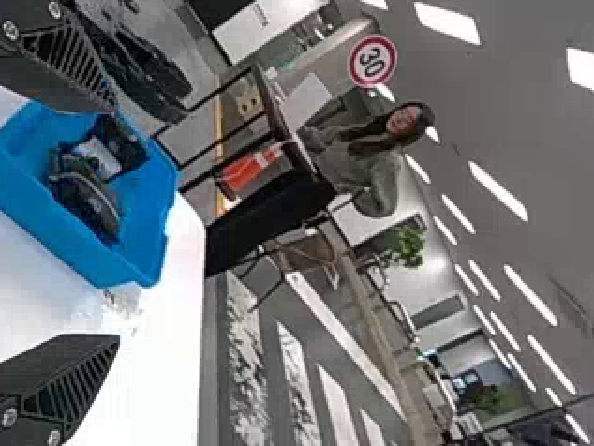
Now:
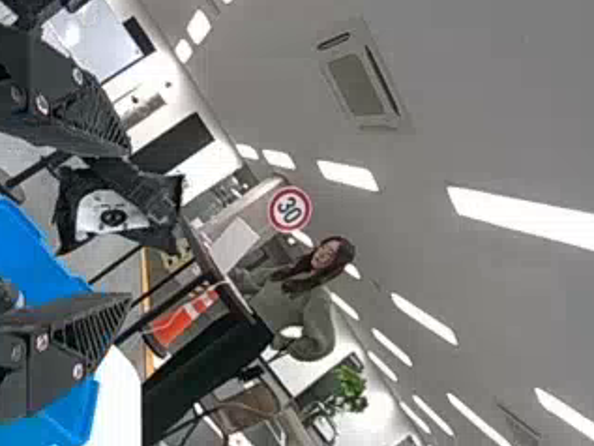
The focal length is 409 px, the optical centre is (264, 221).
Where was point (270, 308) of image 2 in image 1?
[335, 167]
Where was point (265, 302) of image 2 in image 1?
[329, 161]
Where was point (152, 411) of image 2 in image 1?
[220, 246]
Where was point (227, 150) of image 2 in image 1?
out of view
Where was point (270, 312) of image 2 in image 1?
[335, 170]
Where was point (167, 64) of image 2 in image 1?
out of view
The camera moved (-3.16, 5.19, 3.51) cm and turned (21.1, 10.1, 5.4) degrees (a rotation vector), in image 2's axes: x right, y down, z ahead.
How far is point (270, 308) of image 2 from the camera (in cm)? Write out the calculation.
Match in image 1: (335, 167)
Lens distortion: small
Without the rotation = (335, 167) rotated by (-21.1, -10.1, -5.4) degrees = (264, 317)
Parallax in y = 317 - 308 = 9 px, too small to triangulate
Depth by eye: about 238.7 cm
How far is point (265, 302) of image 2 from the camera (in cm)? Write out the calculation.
Match in image 1: (329, 161)
Lens distortion: small
Without the rotation = (329, 161) rotated by (-21.1, -10.1, -5.4) degrees = (257, 311)
Parallax in y = 311 - 302 = 9 px, too small to triangulate
Depth by eye: about 240.2 cm
